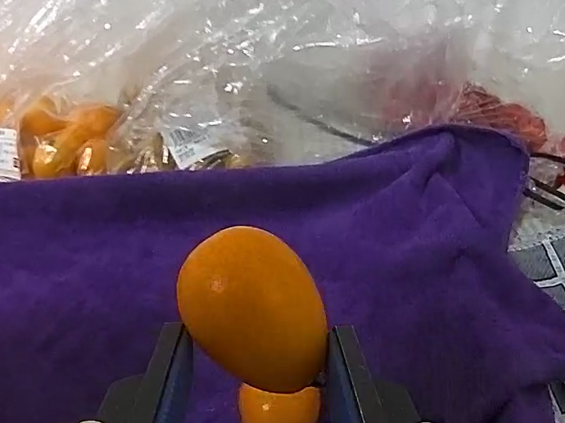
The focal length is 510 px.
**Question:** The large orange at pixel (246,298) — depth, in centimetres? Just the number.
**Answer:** 10.5

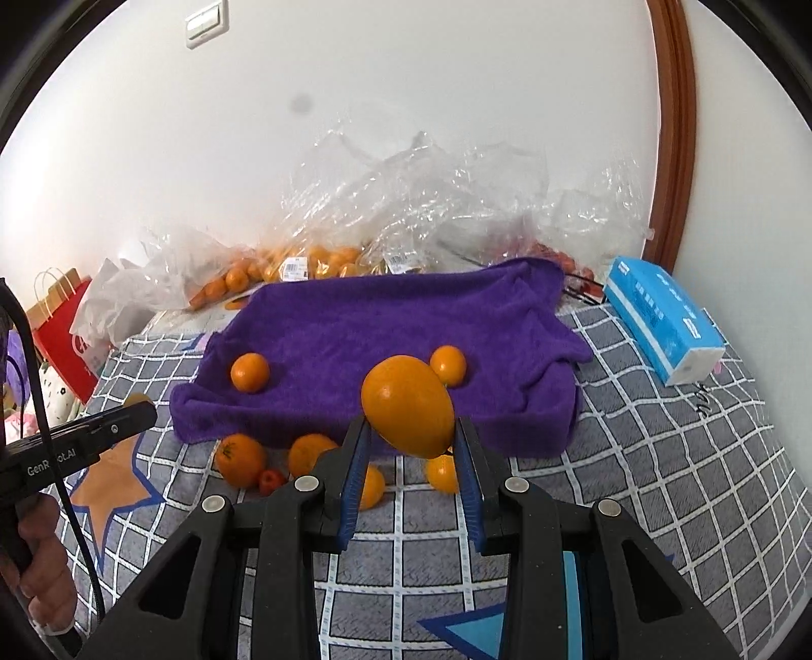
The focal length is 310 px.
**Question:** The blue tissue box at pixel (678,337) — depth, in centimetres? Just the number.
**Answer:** 21.3

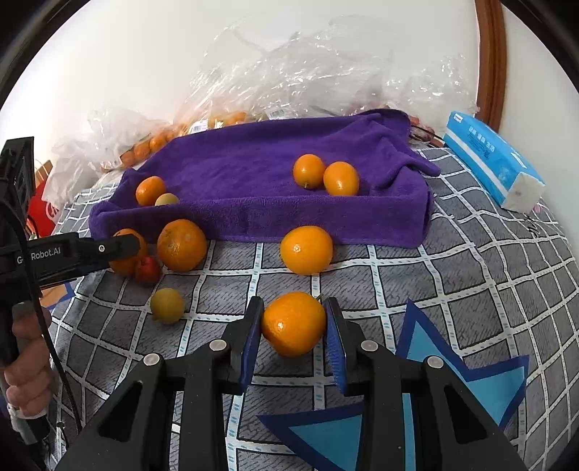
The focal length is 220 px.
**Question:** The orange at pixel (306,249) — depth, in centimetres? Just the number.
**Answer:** 13.6

